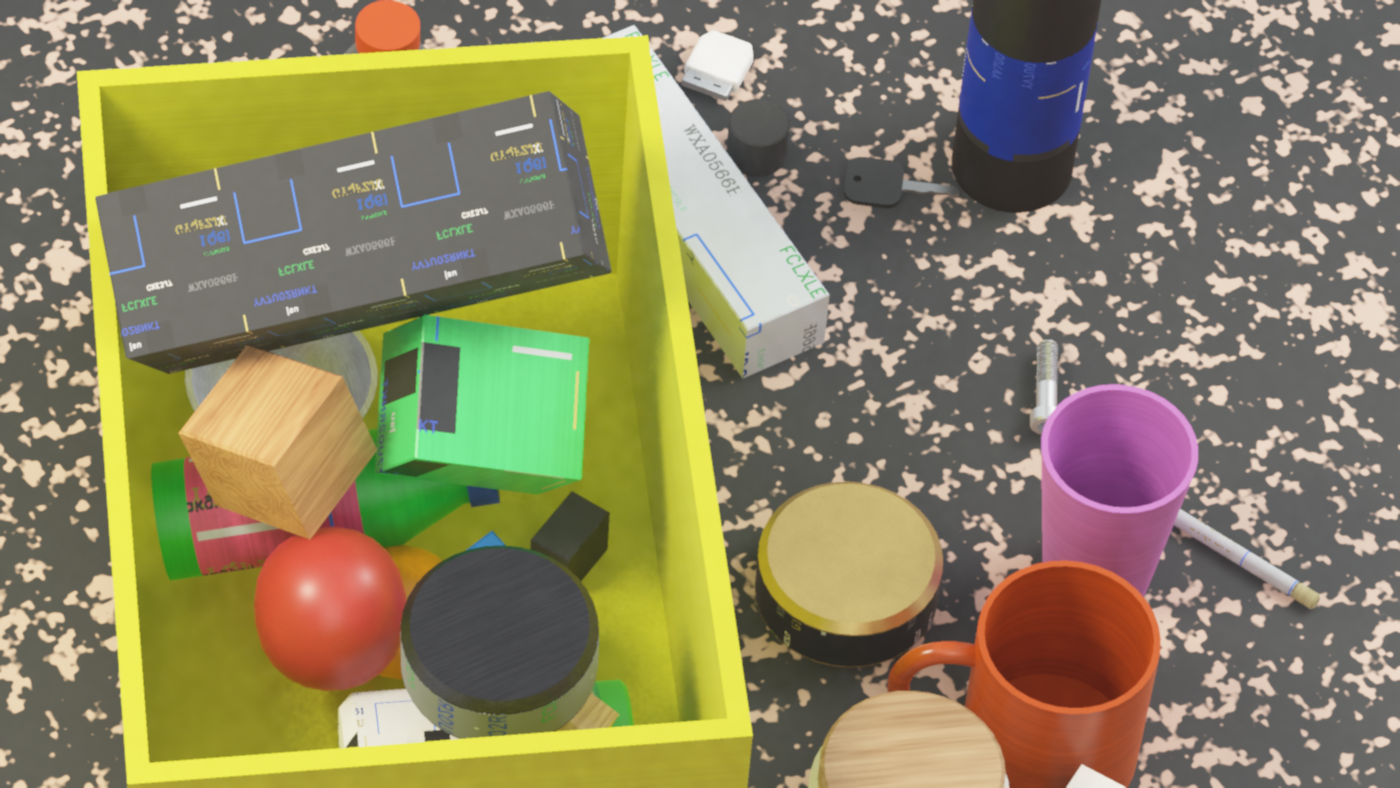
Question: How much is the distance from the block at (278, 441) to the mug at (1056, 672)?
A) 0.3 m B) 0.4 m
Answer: B

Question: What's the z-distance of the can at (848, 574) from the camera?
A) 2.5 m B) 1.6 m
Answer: A

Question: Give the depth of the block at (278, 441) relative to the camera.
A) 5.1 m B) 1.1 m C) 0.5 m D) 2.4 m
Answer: D

